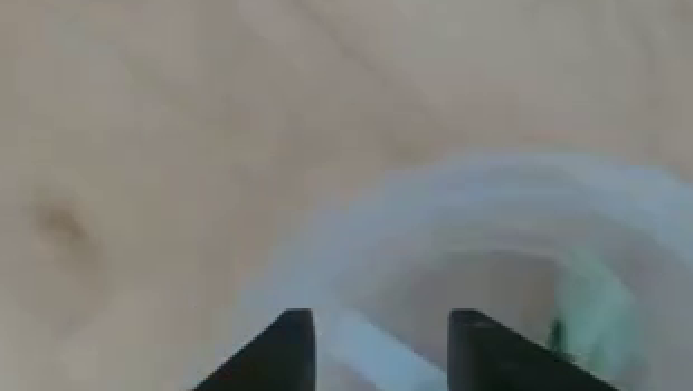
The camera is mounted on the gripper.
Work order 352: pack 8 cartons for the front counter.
The point @ (593, 316) and the point at (74, 195): distance? Round it.
13 cm

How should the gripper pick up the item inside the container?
Gently, avoiding the container's rim

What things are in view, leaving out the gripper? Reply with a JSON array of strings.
["pale round container", "light green item", "light brown surface"]

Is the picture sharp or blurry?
The picture is quite blurry, with soft edges and little fine detail.

Using depth, how far is the point at (419, 184) from the point at (70, 188)? Round it.
9 cm

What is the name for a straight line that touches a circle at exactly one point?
It is called a tangent.

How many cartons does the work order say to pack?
The work order says to pack 8 cartons.

